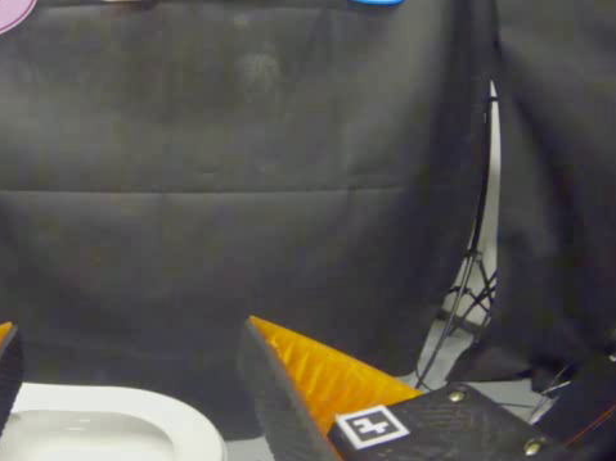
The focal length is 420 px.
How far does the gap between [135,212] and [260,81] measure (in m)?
0.367

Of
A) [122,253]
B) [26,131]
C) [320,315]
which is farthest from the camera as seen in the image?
[320,315]

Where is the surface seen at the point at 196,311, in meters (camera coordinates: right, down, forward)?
(-0.217, 0.192, 0.831)

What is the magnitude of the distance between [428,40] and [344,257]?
1.826 ft

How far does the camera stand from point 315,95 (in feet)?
2.546

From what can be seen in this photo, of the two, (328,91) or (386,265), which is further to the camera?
(386,265)

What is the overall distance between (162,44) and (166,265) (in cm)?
48.3

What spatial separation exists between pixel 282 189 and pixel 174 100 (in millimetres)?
279

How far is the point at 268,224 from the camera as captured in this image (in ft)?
2.685

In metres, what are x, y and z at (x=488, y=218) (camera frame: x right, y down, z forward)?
(0.500, -0.014, 1.076)

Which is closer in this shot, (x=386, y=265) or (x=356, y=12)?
(x=356, y=12)

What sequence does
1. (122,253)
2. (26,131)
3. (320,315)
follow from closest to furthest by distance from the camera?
(26,131) → (122,253) → (320,315)

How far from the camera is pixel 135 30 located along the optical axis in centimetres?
63.1

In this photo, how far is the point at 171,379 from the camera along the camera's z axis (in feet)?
2.866

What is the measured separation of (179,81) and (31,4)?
1.128 feet

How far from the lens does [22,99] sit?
60.0 centimetres

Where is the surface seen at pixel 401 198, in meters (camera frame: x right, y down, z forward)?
(0.208, -0.071, 0.906)

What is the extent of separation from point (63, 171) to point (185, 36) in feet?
1.220

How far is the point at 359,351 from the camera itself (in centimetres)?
102.3

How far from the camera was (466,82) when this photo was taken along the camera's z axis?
0.900 m

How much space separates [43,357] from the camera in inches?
30.19

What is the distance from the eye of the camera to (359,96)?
2.641 feet

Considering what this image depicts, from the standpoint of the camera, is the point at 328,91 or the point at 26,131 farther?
the point at 328,91
